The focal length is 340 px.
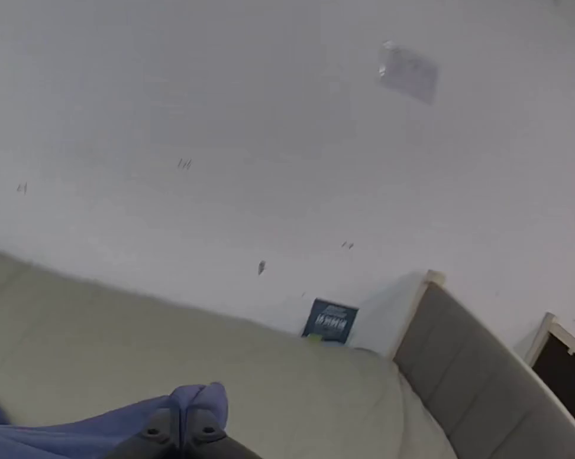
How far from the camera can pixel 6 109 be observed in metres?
0.955

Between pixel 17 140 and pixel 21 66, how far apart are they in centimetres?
31.3

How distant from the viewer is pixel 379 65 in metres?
1.096

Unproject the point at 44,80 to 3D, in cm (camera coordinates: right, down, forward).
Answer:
(-86.0, -60.9, 96.1)

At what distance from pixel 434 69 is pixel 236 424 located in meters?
1.287

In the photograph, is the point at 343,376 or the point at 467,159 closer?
the point at 343,376

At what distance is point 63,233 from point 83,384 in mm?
741

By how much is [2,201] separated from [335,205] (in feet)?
4.315

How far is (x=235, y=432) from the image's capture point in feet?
2.001

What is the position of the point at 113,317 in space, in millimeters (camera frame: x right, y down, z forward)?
(-509, 259, 872)

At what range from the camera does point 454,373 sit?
83.2cm

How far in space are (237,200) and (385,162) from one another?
53.7 cm

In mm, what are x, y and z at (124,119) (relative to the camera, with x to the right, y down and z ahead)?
(-539, -400, 1035)

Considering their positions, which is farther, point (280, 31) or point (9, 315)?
point (280, 31)

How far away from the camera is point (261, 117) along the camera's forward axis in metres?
1.091

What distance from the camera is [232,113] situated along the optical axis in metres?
1.078

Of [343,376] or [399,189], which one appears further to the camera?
[399,189]

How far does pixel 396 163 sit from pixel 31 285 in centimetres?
131.5

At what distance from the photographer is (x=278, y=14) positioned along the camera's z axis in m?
1.029

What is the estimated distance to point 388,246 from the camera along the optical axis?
121.8cm

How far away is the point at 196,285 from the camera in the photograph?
1175 mm
